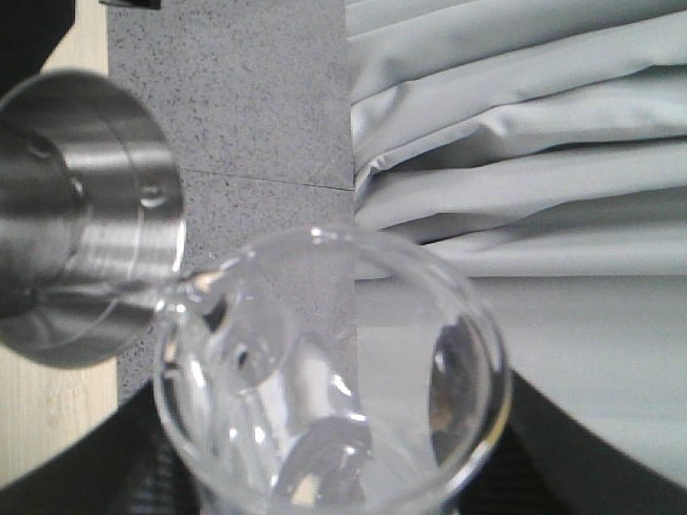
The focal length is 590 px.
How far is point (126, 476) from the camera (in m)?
0.068
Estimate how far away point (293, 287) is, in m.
0.116
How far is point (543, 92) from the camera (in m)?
0.481
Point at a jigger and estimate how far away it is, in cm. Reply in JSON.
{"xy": [63, 200], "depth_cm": 10.4}
